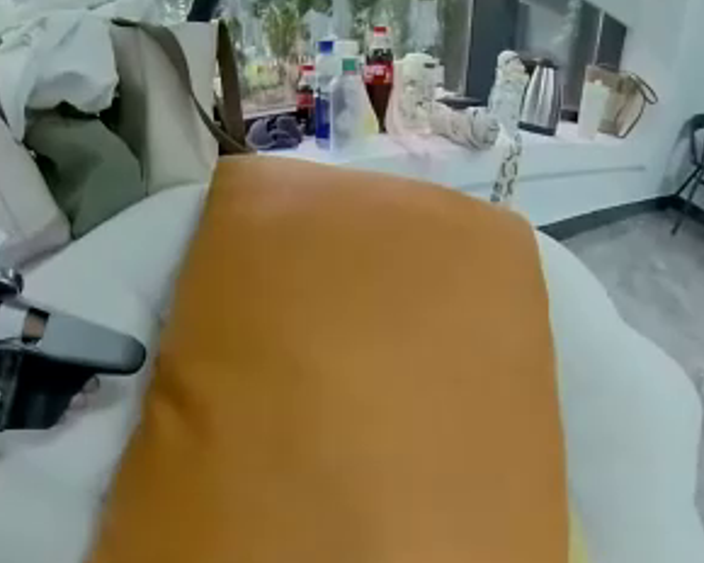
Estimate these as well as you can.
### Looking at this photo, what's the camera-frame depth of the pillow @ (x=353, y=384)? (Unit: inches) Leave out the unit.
10.9

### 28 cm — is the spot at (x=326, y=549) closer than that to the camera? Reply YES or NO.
YES

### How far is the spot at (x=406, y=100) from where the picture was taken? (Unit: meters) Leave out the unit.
0.855

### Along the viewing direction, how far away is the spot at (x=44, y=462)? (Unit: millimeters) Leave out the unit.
237

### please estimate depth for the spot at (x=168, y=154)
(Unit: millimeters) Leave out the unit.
488

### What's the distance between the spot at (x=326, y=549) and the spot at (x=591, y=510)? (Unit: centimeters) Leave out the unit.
30.2

